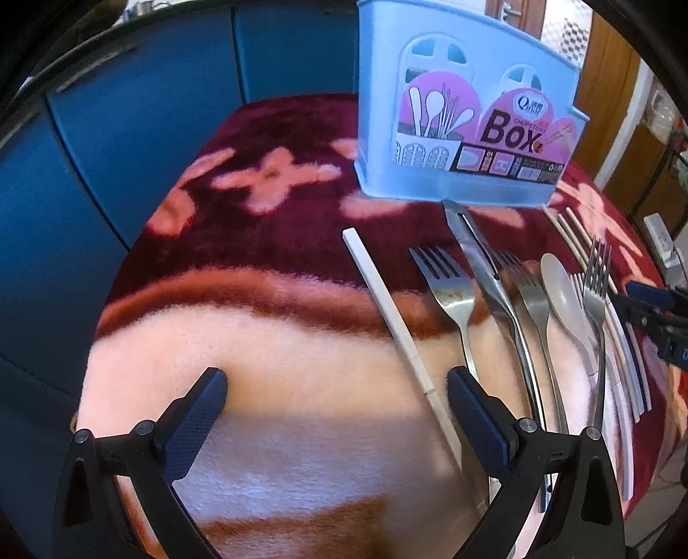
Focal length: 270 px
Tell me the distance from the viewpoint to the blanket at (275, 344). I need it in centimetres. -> 11.0 centimetres.
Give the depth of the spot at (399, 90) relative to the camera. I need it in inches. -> 4.4 inches.
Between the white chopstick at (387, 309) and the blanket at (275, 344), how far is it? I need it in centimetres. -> 5.1 centimetres.
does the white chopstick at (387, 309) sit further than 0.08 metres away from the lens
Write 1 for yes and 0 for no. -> 1
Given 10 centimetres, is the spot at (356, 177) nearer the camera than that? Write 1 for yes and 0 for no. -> 0
